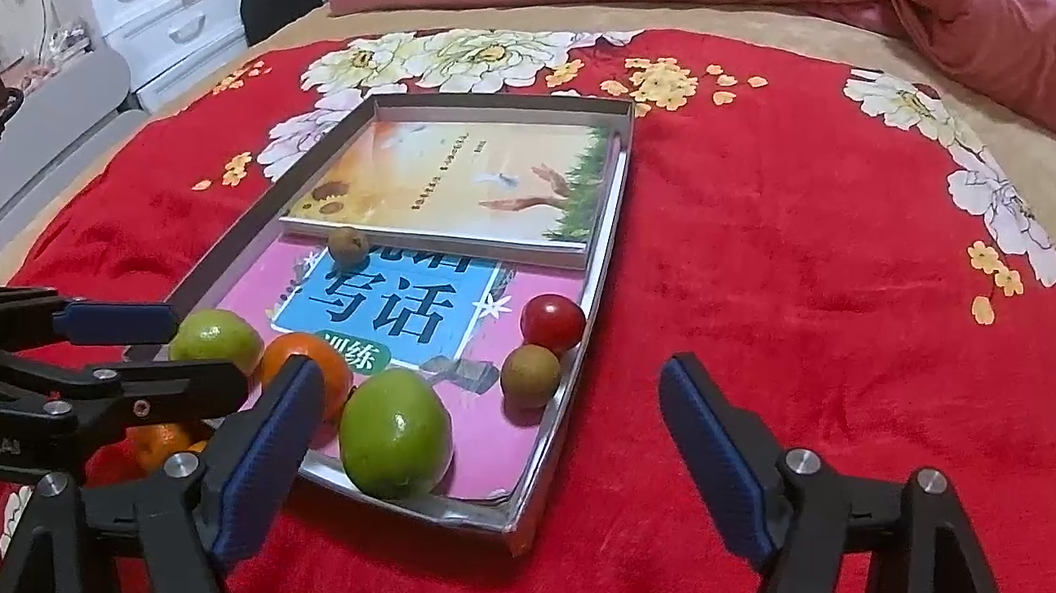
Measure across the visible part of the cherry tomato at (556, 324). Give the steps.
Actual size ≈ 2.8 cm
Endpoints: (522, 310), (582, 335)
Size in pixels = √((582 − 522)² + (335 − 310)²) = 65 px
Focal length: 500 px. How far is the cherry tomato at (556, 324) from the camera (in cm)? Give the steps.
Depth = focal length × actual size / size in pixels = 500 × 2.8 / 65 = 21.5 cm
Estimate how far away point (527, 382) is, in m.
0.19
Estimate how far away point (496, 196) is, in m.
0.31
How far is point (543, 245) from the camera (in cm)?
26.5
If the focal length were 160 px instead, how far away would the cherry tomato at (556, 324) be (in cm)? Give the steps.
Depth = focal length × actual size / size in pixels = 160 × 2.8 / 65 = 6.9 cm
